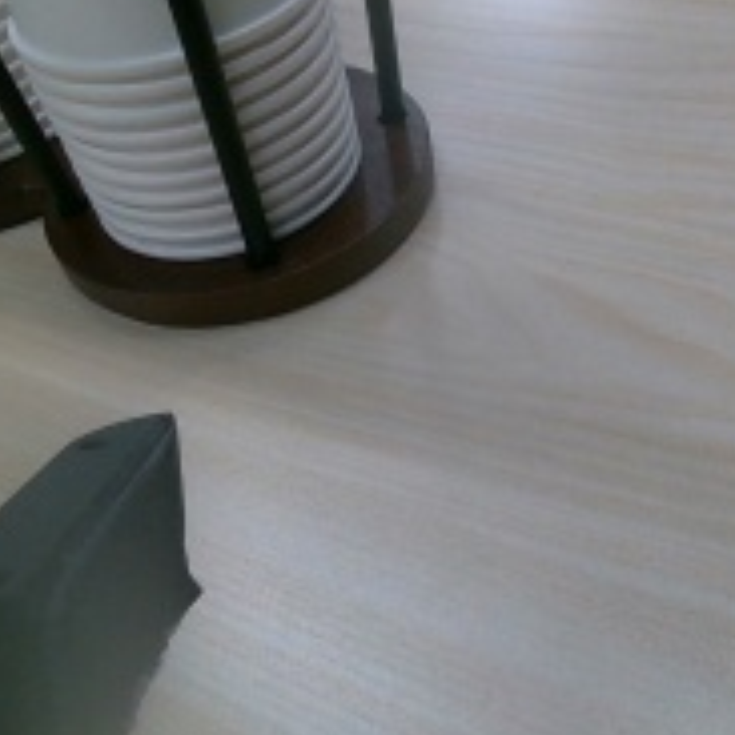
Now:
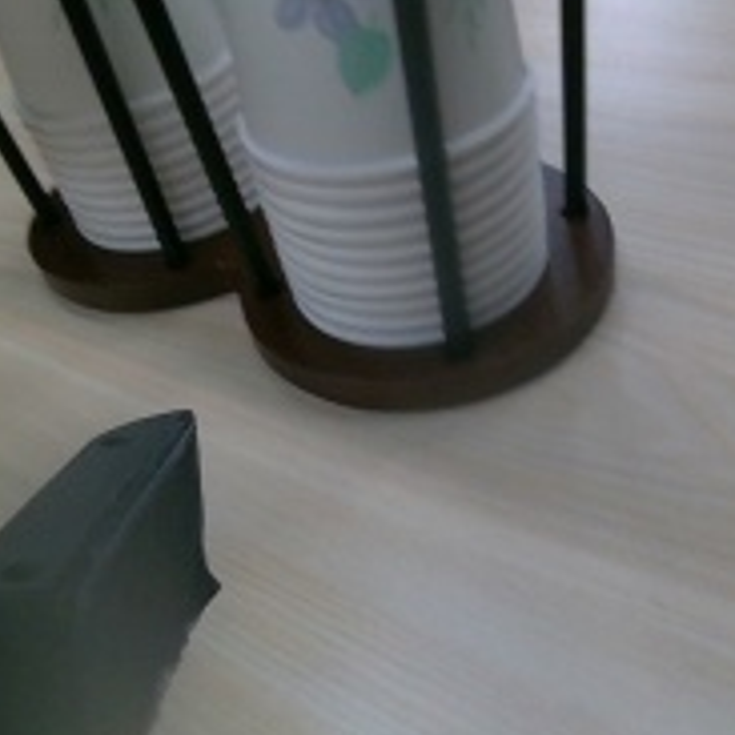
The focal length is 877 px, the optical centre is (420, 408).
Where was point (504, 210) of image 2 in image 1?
[297, 110]
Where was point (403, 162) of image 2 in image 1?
[170, 54]
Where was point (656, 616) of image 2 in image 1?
[450, 513]
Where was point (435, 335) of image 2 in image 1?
[235, 244]
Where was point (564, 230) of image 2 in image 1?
[380, 137]
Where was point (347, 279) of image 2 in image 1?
[136, 187]
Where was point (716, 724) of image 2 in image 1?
[501, 613]
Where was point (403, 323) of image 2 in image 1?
[198, 232]
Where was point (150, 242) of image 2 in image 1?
out of view
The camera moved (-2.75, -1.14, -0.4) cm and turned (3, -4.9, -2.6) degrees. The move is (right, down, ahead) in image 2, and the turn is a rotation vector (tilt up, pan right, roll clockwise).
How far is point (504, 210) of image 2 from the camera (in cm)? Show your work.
Same point in image 1: (297, 110)
Lens distortion: small
Without the rotation = (297, 110) rotated by (-3, 4.9, 2.6) degrees = (386, 159)
Parallax in x = 386 − 504 = -118 px
Pixels from centre = 386 − 420 = -34 px
Depth = (focal length × move right − pixels from centre × move ahead) / parallax = (877 × (-2.75) − (-34) × (-0.4)) / (-118) = (-2411.75 − 13.6) / (-118) = -2425.35 / (-118) = 20.6 cm
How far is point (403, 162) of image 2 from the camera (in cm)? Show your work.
Same point in image 1: (170, 54)
Lens distortion: small
Without the rotation = (170, 54) rotated by (-3, 4.9, 2.6) degrees = (268, 104)
Parallax in x = 268 − 403 = -135 px
Pixels from centre = 268 − 420 = -152 px
Depth = (focal length × move right − pixels from centre × move ahead) / parallax = (877 × (-2.75) − (-152) × (-0.4)) / (-135) = (-2411.75 − 60.8) / (-135) = -2472.55 / (-135) = 18.3 cm
